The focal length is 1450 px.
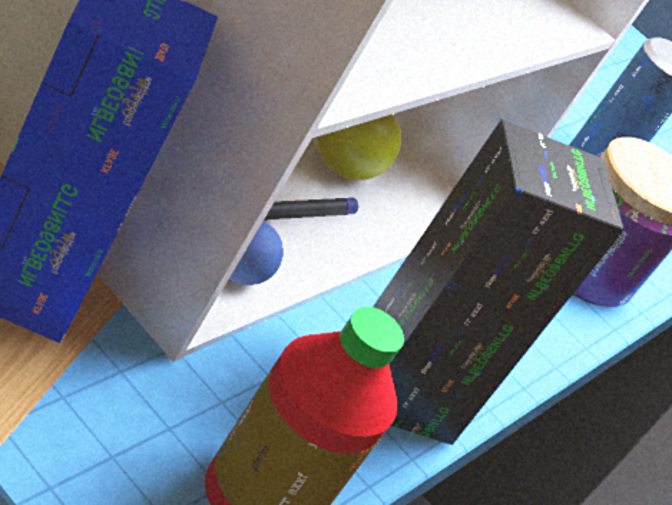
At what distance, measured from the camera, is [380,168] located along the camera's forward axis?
105.5 centimetres

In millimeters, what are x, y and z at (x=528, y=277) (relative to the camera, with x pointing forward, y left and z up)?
(838, -110, -14)

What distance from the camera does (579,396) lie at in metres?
1.696

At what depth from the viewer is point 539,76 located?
41.80 inches

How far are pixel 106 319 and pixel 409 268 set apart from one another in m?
0.187

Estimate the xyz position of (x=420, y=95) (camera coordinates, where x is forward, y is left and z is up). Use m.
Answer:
(0.840, -0.049, 0.091)

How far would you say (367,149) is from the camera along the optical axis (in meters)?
1.039

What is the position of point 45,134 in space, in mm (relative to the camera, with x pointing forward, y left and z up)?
(748, 151, 61)

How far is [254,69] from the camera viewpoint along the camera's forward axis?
77.2 centimetres

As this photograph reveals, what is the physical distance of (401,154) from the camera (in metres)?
1.136

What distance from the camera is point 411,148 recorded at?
114.9 centimetres

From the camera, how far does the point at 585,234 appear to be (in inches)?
32.18

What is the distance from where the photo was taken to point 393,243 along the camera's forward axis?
104.6 cm
